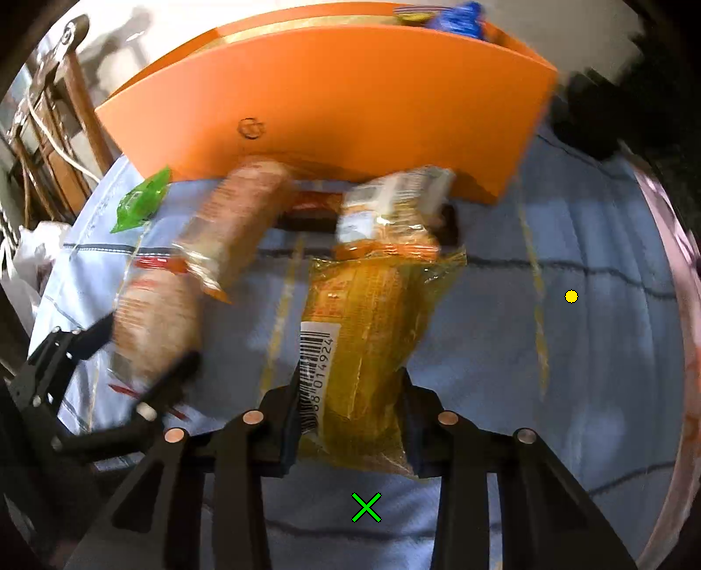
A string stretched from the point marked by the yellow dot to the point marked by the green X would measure 18.2 centimeters.
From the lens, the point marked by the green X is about 10.6 centimeters away.
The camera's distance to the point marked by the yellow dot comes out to 14.1 centimeters.
